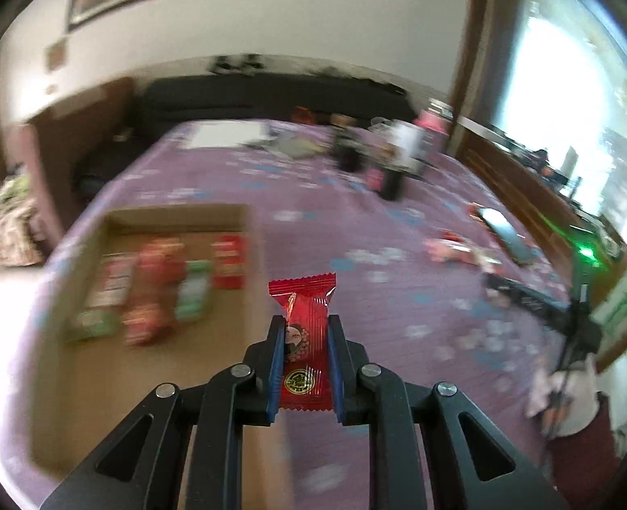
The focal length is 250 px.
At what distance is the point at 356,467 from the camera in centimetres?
13.4

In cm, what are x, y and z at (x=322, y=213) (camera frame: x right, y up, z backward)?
(1.3, 5.9, -35.1)

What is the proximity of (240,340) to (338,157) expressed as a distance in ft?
1.31

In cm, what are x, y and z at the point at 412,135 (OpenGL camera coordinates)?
(21.5, 25.7, -46.5)

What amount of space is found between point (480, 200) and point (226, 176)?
55.9 cm

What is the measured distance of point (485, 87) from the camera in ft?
3.32

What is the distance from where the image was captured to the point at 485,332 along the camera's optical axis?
24.3 cm

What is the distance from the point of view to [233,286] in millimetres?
232

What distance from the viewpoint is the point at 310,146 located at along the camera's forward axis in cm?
52.5

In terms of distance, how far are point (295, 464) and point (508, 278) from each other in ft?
1.32

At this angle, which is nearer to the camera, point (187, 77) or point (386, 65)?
point (187, 77)

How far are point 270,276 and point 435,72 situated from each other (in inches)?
78.61

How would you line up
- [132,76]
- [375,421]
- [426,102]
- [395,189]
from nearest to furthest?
[375,421] < [395,189] < [132,76] < [426,102]

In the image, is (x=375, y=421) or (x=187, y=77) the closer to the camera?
(x=375, y=421)

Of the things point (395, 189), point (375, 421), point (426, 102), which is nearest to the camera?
point (375, 421)

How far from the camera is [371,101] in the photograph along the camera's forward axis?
1.35m

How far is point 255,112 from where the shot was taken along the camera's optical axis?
4.154 ft

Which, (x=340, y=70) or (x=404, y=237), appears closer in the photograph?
(x=404, y=237)

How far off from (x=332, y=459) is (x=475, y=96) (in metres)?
1.79

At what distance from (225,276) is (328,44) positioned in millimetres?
1711

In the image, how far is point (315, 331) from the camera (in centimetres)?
11.7

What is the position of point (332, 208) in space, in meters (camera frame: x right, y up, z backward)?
(0.028, 0.068, -0.363)

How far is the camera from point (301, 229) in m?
0.32
